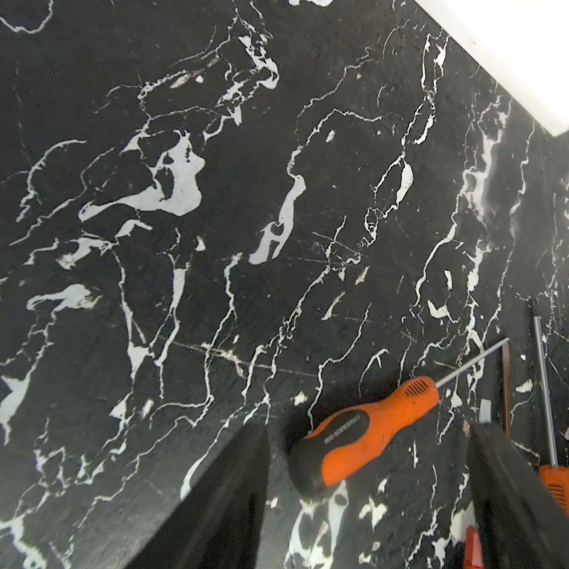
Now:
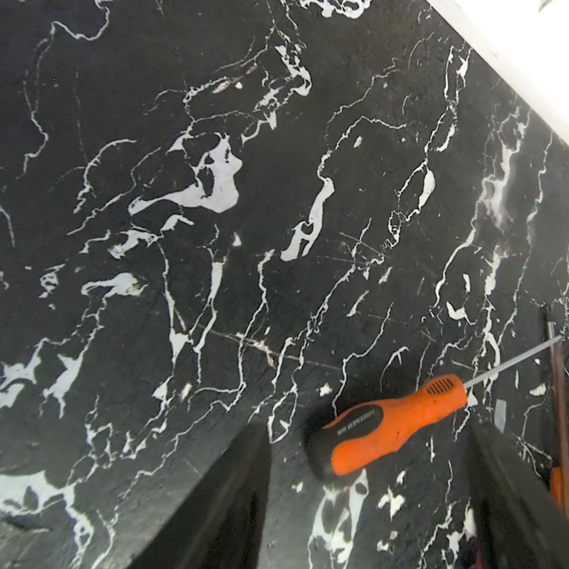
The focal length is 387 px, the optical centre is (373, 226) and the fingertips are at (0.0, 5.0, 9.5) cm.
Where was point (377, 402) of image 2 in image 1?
[360, 407]
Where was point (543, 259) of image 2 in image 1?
[528, 251]
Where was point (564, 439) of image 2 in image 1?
[551, 436]
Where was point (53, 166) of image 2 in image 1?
out of view
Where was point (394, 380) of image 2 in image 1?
[373, 384]
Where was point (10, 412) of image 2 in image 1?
out of view
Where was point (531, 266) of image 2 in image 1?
[515, 259]
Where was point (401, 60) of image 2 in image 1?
[375, 49]
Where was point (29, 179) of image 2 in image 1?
out of view
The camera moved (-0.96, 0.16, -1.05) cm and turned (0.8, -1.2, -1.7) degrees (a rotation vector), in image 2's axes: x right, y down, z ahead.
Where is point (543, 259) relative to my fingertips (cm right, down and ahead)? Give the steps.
Same point in image 1: (528, 251)
Lens distortion: small
Without the rotation = (528, 251) rotated by (-0.8, 1.2, 1.7) degrees = (537, 261)
Parallax in x = 537 - 543 = -6 px, too small to triangulate
Depth ≈ 29.3 cm
Right of the camera ≈ 13.0 cm
Down from the camera ≈ 2.3 cm
Offset = (right, down, depth) - fingertips = (13.0, 2.3, 29.3) - (0.0, 5.0, 9.5) = (13.0, -2.7, 19.8) cm
If I closed now, would that point be between the fingertips? no
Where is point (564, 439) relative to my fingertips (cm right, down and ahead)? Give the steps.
Same point in image 1: (551, 436)
Lens distortion: small
Without the rotation = (551, 436) rotated by (-0.8, 1.2, 1.7) degrees = (556, 451)
Parallax in y = 451 - 439 = 12 px
Pixels from centre = 451 - 226 = 225 px
Depth = (focal length · move down - pixels from centre · move ahead) / parallax = (387 · 0.16 - 225 · (-1.05)) / 12 = (61.92 - (-236.25)) / 12 = 298.17 / 12 = 24.8 cm
Right of the camera ≈ 12.3 cm
Down from the camera ≈ 12.8 cm
Offset = (right, down, depth) - fingertips = (12.3, 12.8, 24.8) - (0.0, 5.0, 9.5) = (12.3, 7.8, 15.3) cm
If I closed now, would that point be between the fingertips? no
